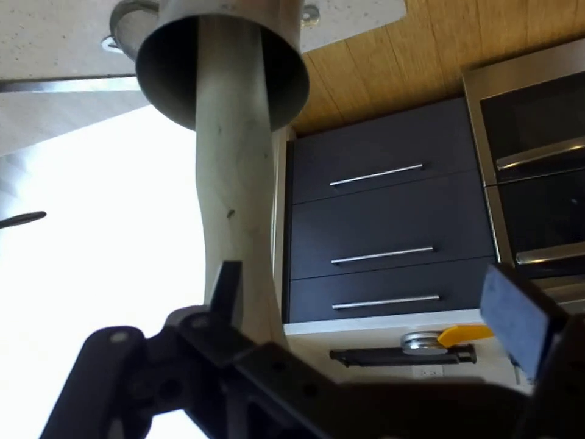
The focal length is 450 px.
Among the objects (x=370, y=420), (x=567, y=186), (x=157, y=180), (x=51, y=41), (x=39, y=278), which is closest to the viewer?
(x=370, y=420)

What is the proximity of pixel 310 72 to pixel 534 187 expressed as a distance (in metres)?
0.786

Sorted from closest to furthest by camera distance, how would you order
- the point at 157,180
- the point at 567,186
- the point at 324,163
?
the point at 157,180 < the point at 567,186 < the point at 324,163

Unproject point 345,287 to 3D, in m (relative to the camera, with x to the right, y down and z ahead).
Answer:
(0.164, 0.210, 1.390)

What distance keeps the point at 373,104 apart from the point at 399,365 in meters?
0.940

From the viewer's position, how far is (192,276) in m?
1.162

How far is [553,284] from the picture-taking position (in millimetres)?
1128

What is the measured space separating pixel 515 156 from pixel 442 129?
0.256 meters

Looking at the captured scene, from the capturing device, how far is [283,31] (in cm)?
20.2

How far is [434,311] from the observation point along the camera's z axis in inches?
49.37

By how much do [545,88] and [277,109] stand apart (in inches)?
55.17

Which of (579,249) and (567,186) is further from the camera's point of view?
(567,186)

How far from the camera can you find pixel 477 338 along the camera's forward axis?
1.329 metres

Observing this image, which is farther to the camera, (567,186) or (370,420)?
(567,186)

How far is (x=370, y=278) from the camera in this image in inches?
53.92

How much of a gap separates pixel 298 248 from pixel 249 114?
131.9 cm

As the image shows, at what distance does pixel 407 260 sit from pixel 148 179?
2.537 ft

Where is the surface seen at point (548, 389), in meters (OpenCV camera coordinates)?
(0.046, 0.031, 0.082)

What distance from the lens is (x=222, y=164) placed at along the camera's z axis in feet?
0.662

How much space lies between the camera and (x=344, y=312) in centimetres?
136.0

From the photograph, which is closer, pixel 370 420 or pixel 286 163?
pixel 370 420

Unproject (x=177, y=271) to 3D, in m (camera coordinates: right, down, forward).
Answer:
(-0.287, 0.130, 1.105)

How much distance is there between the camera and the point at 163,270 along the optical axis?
1.058 m
